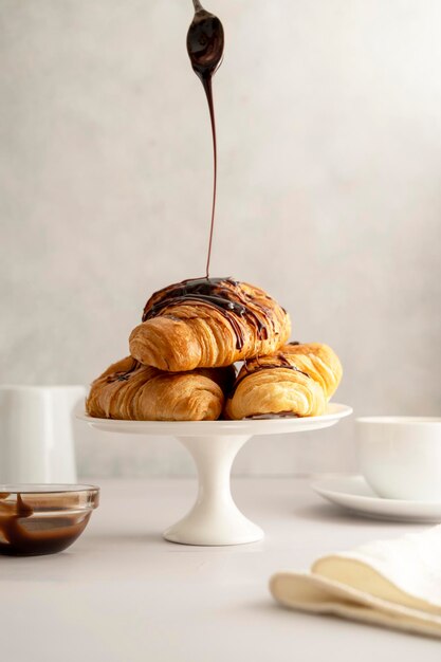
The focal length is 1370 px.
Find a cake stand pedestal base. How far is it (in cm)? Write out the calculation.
Pixel: (214, 497)
Edge pixels: (214, 436), (214, 544)
Apparent size = 544 - 436 = 108 px
True size ≈ 8.8 cm
Distance from the camera = focal length × true size / apparent size = 1370 × 8.8 / 108 = 111.6 cm
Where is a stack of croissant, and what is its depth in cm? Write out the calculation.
Pixel: (209, 356)
Edge pixels: (93, 382), (336, 356)
Apparent size = √((336 - 93)² + (382 - 356)²) = 244 px
True size ≈ 19.2 cm
Distance from the camera = focal length × true size / apparent size = 1370 × 19.2 / 244 = 107.8 cm
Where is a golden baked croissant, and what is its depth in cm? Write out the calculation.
Pixel: (208, 325)
Edge pixels: (130, 335), (287, 314)
Apparent size = √((287 - 130)² + (335 - 314)²) = 158 px
True size ≈ 12.4 cm
Distance from the camera = focal length × true size / apparent size = 1370 × 12.4 / 158 = 107.5 cm
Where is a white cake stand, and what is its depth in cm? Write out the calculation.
Pixel: (216, 469)
Edge pixels: (89, 424), (351, 411)
Apparent size = √((351 - 89)² + (424 - 411)²) = 262 px
True size ≈ 21.3 cm
Distance from the camera = focal length × true size / apparent size = 1370 × 21.3 / 262 = 111.4 cm
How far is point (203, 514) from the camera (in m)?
1.12
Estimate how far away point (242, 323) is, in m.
1.08
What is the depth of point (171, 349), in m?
1.05
